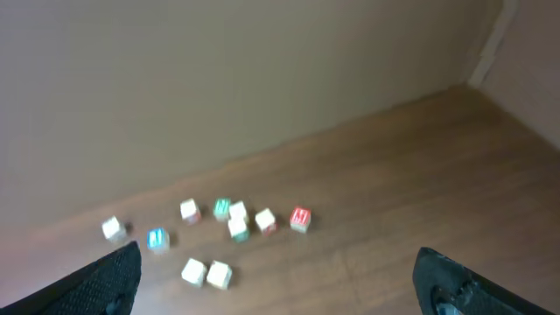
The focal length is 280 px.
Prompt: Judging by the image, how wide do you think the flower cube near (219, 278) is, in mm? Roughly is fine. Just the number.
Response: 39

